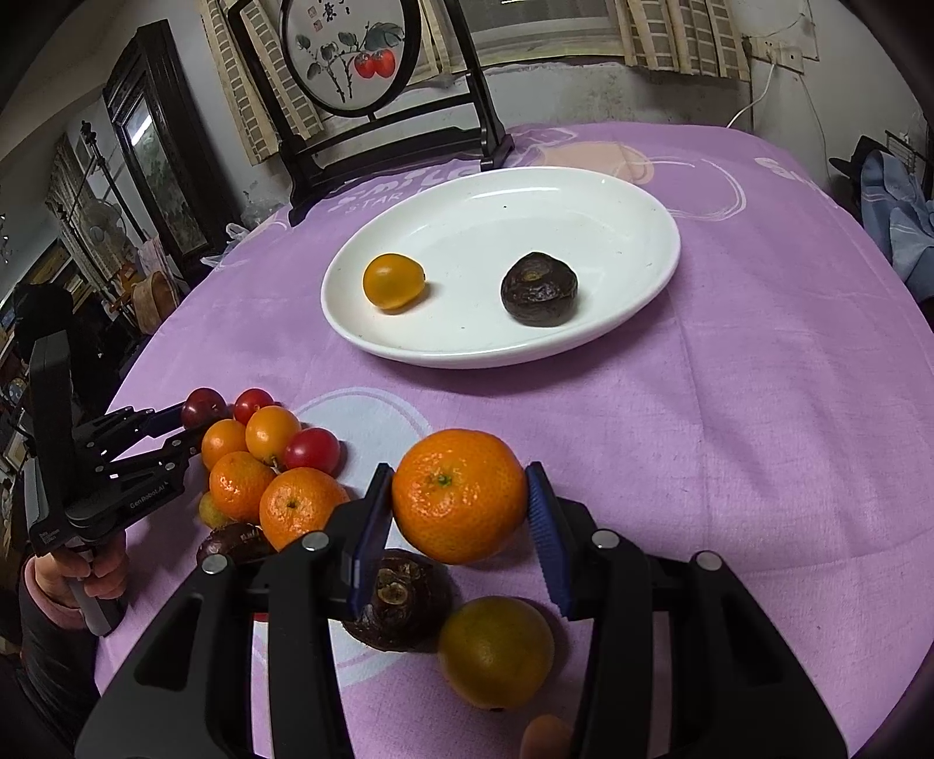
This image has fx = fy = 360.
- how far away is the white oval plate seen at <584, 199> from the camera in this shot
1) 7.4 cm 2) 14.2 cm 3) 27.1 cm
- 3)
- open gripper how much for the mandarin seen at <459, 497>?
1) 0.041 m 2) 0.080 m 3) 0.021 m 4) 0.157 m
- 1)
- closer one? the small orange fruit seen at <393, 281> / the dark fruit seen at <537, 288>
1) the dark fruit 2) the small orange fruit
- 1)
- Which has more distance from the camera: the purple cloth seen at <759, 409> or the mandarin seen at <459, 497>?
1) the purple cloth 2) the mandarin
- 1)
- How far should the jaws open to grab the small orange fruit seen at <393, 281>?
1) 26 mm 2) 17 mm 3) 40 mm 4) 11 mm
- 3)
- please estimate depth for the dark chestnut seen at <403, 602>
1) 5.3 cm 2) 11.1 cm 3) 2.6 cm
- 2)
